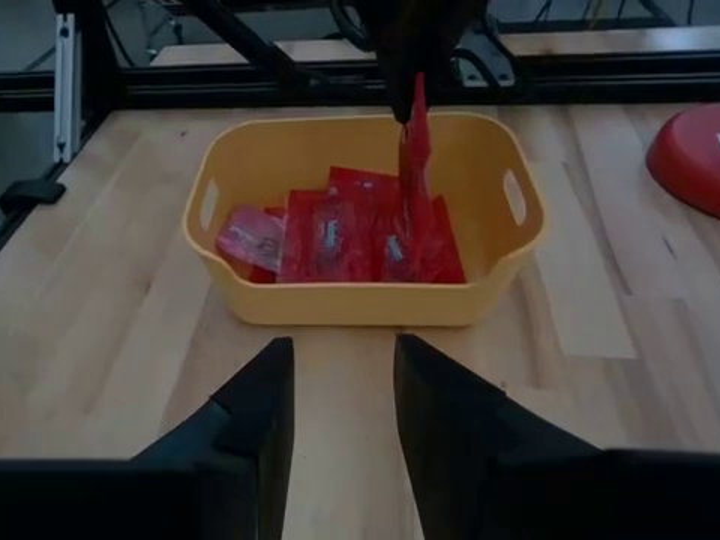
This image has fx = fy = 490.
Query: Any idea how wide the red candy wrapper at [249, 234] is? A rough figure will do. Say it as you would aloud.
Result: four centimetres
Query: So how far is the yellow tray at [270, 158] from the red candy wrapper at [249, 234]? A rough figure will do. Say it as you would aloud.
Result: seven centimetres
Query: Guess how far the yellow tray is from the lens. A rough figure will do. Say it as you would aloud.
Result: thirty-eight centimetres
